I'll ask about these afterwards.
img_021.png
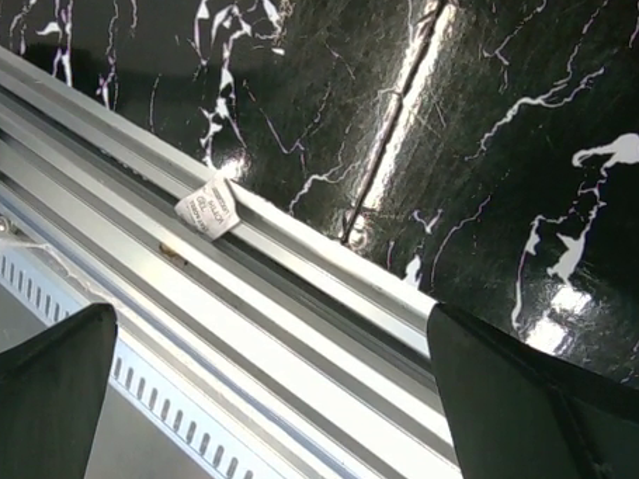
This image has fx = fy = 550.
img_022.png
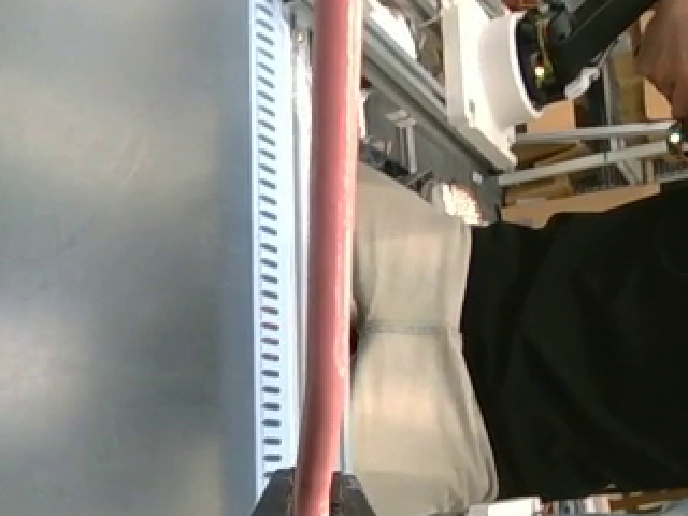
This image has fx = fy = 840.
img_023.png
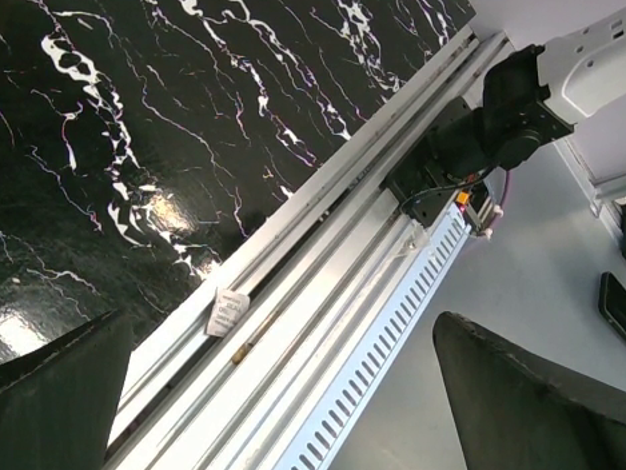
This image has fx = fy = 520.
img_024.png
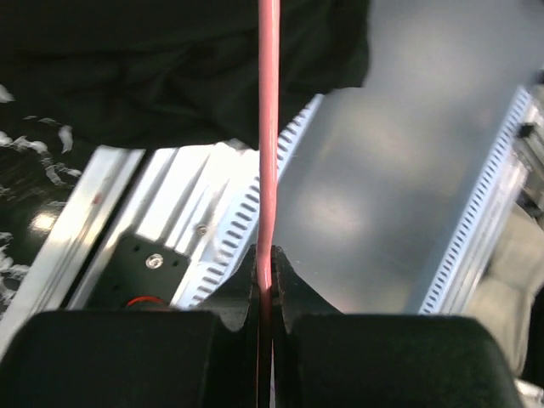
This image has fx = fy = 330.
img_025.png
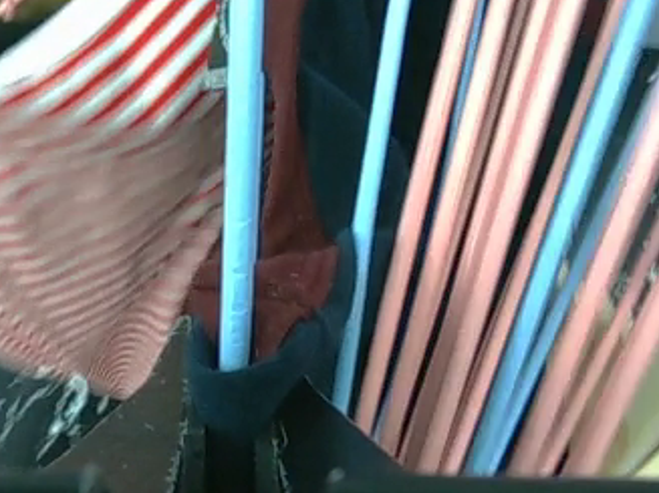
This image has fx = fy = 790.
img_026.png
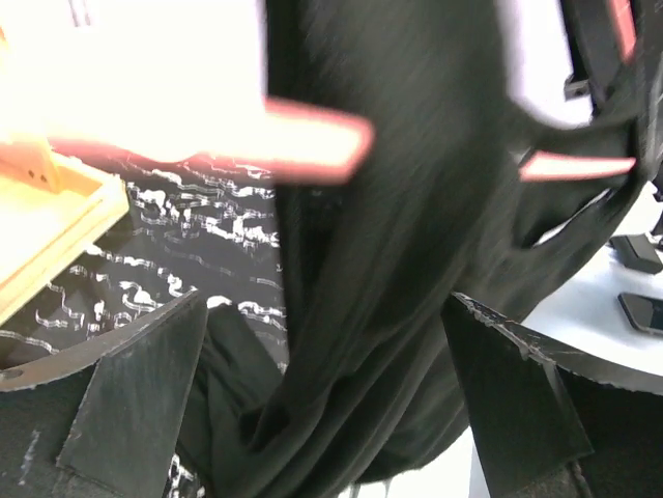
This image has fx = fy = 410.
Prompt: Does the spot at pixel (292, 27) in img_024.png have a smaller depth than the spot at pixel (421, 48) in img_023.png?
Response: yes

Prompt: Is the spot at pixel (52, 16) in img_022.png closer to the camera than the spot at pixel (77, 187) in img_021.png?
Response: no

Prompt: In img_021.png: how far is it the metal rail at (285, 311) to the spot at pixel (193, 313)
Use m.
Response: 0.064 m

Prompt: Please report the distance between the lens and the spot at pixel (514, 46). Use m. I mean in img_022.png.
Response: 0.877 m

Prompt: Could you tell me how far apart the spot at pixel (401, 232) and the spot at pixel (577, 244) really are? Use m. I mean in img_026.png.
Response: 0.122 m

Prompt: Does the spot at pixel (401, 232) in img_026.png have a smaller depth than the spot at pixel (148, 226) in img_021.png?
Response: yes

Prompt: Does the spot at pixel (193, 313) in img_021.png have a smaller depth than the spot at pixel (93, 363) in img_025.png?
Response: yes

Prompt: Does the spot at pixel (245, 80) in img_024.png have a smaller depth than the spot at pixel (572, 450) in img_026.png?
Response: no

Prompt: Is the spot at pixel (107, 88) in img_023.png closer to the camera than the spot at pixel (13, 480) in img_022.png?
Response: no

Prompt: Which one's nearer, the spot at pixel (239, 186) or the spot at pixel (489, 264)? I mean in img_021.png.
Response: the spot at pixel (489, 264)

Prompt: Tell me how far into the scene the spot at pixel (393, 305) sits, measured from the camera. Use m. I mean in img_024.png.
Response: 0.497 m

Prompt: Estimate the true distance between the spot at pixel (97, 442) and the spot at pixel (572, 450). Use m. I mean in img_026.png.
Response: 0.090 m

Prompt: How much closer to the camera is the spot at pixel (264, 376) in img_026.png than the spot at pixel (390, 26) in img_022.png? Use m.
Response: 0.350 m

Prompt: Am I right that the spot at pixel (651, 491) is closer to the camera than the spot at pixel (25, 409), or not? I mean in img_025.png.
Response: yes

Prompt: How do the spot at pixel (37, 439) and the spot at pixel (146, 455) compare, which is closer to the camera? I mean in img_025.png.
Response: the spot at pixel (146, 455)

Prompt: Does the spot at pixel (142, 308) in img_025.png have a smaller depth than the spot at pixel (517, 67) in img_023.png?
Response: yes

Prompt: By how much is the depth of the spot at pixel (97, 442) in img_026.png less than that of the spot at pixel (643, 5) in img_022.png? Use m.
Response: 0.827 m

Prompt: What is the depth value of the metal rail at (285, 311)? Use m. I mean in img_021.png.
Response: 0.261 m

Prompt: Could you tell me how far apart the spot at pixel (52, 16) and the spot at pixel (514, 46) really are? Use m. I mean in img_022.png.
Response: 0.548 m

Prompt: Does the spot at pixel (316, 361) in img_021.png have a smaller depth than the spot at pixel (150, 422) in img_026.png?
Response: no

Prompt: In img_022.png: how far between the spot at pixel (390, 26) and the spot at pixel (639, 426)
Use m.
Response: 0.507 m

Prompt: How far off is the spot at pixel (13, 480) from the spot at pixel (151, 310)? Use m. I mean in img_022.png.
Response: 0.355 m

